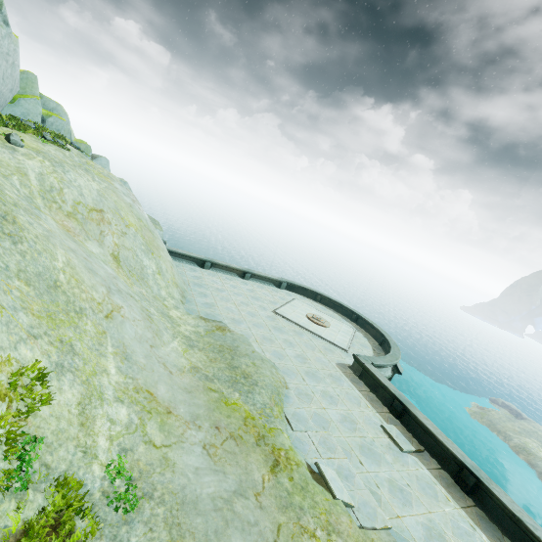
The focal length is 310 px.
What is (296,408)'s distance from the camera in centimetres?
1264

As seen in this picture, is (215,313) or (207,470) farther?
(215,313)

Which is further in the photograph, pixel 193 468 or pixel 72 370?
pixel 193 468

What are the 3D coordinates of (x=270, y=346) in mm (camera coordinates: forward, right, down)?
(17099, -36, 4114)

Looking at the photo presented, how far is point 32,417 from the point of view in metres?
6.05

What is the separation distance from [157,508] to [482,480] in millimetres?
11709

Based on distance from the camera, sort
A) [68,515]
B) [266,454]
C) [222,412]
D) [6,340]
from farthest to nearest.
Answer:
[222,412] > [266,454] > [6,340] > [68,515]

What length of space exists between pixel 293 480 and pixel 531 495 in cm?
4322

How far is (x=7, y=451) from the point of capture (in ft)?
17.8

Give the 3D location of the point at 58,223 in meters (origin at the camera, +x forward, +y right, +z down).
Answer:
(11.41, -7.92, -1.76)

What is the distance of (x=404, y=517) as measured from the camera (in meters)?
9.92

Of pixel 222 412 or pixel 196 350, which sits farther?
pixel 196 350

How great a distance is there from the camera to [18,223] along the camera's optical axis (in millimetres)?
8057

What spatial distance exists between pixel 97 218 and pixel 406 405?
16.7 m

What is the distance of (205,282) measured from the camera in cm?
2264

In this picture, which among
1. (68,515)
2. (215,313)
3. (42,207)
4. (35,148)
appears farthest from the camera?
(215,313)

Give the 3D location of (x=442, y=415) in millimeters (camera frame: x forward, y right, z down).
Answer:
(46046, 24609, 20696)

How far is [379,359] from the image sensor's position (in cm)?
1925

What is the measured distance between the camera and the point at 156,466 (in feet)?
24.4

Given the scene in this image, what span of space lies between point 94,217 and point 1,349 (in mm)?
9241

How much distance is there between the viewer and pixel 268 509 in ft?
25.1

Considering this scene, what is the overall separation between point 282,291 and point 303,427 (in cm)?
1719

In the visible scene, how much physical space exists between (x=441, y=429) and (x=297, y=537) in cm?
4491
